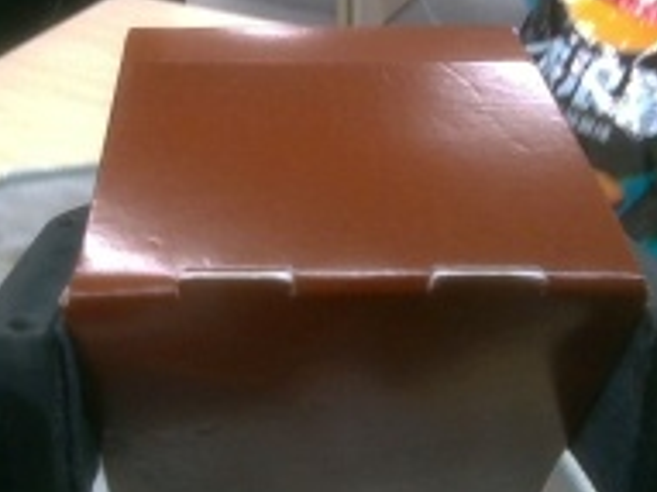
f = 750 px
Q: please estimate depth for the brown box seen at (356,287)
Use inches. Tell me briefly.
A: In camera coordinates, the brown box seen at (356,287) has a depth of 2.7 inches.
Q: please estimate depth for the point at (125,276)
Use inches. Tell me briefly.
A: In camera coordinates, the point at (125,276) has a depth of 2.6 inches.
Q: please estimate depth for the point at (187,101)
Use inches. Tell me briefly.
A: In camera coordinates, the point at (187,101) has a depth of 3.5 inches.
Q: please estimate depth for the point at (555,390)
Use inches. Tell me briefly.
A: In camera coordinates, the point at (555,390) has a depth of 3.3 inches.
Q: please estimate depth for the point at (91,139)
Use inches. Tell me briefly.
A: In camera coordinates, the point at (91,139) has a depth of 20.8 inches.
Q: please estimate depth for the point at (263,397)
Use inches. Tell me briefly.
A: In camera coordinates, the point at (263,397) has a depth of 3.1 inches.
